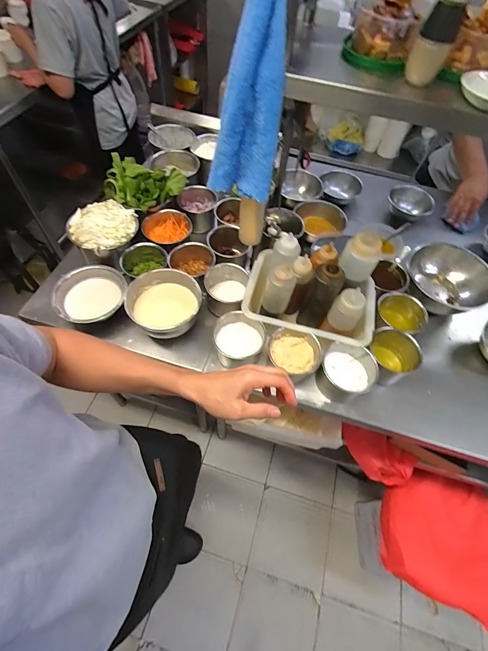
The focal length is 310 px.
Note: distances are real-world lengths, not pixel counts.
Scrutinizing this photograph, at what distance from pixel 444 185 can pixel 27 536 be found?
1.60 meters

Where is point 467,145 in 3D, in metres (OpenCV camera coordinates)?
(0.692, -0.555, 0.944)

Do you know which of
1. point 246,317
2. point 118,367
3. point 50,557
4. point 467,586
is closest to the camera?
point 50,557

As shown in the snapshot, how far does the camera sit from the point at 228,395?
1.356 feet

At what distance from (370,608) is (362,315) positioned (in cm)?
120.8

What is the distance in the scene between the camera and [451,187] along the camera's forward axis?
1.20 meters

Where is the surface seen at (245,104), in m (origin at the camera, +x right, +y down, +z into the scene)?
(0.002, -0.400, 0.554)

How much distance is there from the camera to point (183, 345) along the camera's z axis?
807mm

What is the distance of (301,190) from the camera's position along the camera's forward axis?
109.5 cm

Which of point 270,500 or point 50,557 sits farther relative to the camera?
point 270,500

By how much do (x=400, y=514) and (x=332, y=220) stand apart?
37.72 inches

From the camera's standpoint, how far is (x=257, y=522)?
4.353 ft

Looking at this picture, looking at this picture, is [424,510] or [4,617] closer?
[4,617]

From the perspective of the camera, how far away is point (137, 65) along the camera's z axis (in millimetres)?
2168

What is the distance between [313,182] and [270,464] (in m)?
1.21

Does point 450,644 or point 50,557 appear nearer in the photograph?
point 50,557

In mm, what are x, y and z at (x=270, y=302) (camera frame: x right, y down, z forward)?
(63, -57, 736)

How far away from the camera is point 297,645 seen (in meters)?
1.12

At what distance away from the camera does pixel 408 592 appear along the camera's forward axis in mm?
1203

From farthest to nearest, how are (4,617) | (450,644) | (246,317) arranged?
(450,644), (246,317), (4,617)

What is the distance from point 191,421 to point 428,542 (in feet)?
3.31

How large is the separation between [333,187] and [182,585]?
5.371ft

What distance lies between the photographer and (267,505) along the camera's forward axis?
135.4 cm
